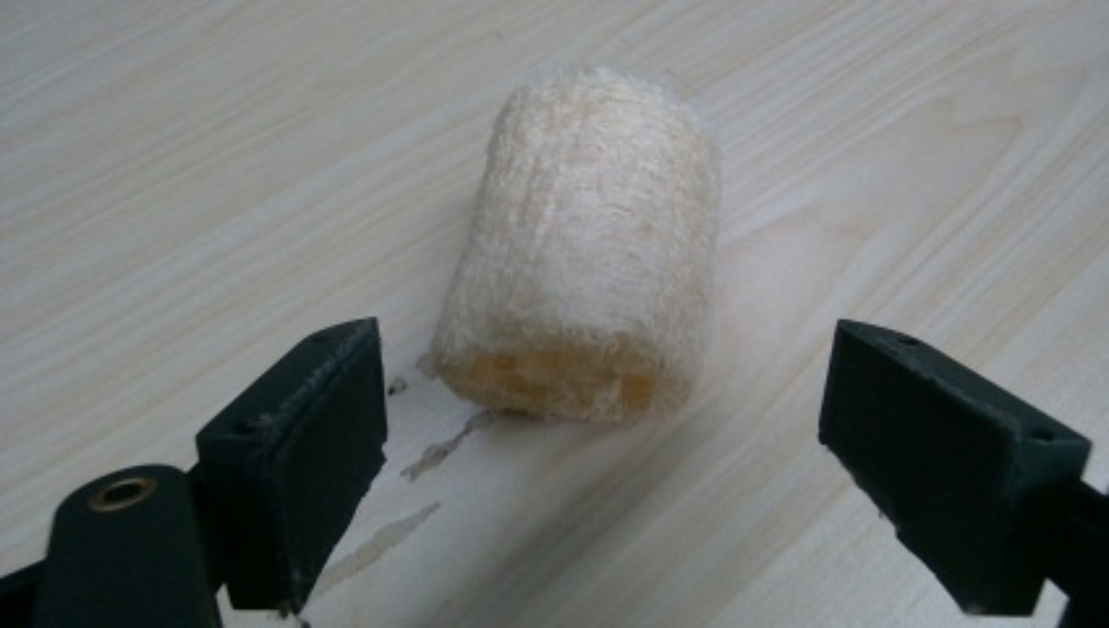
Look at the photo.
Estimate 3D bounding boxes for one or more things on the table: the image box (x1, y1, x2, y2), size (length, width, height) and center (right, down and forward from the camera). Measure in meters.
- beige loofah sponge: [432, 68, 719, 421]; [0.072, 0.056, 0.063]; [0.010, -0.011, 0.146] m

